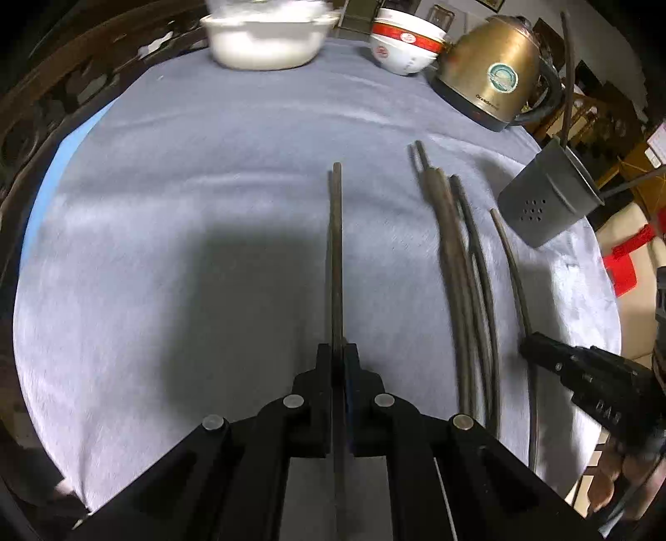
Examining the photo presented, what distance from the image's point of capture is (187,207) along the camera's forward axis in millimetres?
139

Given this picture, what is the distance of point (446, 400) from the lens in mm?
131

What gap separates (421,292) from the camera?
0.502 feet

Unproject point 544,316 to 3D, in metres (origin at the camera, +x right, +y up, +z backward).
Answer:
(0.196, -0.028, -0.174)

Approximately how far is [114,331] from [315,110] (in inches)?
9.61

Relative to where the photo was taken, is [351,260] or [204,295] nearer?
[204,295]

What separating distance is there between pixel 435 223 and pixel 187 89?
0.988 feet

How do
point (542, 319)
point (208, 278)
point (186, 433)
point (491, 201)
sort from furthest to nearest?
point (491, 201) > point (542, 319) > point (208, 278) > point (186, 433)

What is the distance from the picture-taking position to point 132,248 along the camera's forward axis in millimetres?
122

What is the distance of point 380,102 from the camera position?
0.24m

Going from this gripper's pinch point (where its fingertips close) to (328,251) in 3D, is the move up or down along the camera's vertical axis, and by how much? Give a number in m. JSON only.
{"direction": "up", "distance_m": 0.055}

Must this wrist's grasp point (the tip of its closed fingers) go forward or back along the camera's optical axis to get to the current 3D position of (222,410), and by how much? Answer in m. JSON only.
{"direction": "back", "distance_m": 0.024}

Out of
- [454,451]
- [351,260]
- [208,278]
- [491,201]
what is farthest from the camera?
[491,201]

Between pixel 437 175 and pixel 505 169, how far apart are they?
16.9cm

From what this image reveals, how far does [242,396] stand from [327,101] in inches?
10.62

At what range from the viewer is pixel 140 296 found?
0.377 ft

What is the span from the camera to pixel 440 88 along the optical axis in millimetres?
296

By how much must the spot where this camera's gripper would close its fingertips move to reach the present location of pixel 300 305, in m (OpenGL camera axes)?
(-0.016, 0.024, -0.004)

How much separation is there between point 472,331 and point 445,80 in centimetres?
38.9

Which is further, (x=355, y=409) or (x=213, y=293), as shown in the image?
(x=213, y=293)

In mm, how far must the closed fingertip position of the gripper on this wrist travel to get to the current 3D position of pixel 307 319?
21

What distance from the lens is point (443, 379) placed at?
0.14 meters

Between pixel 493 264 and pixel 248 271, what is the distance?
179mm

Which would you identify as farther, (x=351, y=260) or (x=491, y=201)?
(x=491, y=201)

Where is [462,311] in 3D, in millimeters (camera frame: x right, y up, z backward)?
(82, -16, -146)

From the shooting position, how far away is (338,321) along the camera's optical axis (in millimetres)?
132

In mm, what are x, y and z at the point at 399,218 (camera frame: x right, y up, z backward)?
(47, 46, -169)
